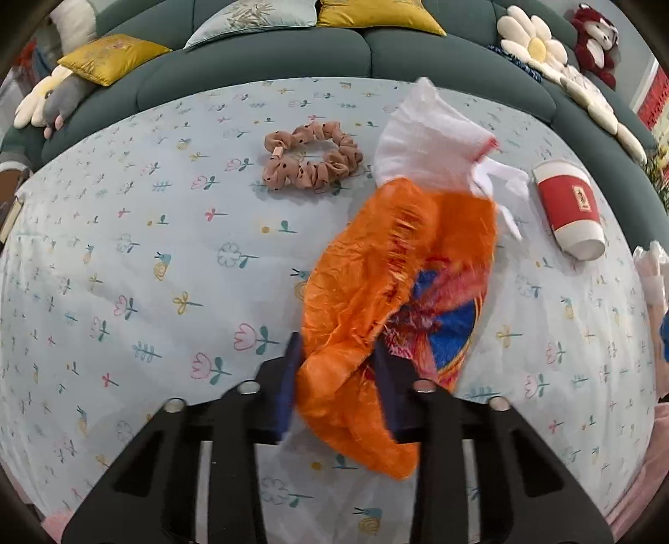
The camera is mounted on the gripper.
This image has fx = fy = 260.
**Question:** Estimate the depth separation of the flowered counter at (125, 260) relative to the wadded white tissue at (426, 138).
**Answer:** 2.3 cm

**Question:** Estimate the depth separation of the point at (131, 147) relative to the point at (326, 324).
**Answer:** 10.3 cm

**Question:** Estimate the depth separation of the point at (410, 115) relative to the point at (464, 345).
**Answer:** 2.2 cm

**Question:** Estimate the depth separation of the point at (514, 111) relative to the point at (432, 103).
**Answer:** 14.9 cm

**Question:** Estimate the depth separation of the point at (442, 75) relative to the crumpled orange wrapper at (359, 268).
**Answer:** 40.5 cm

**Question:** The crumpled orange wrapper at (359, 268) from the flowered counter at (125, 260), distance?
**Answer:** 17.0 cm

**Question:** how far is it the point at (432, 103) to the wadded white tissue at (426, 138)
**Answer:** 2.7 cm

